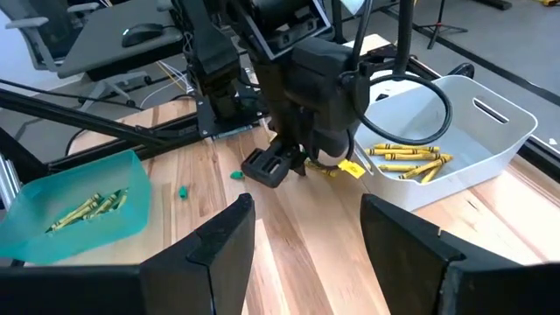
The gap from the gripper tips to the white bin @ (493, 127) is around 37.8cm.
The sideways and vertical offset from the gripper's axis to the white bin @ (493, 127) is 26.4cm to the right and 3.8cm down.
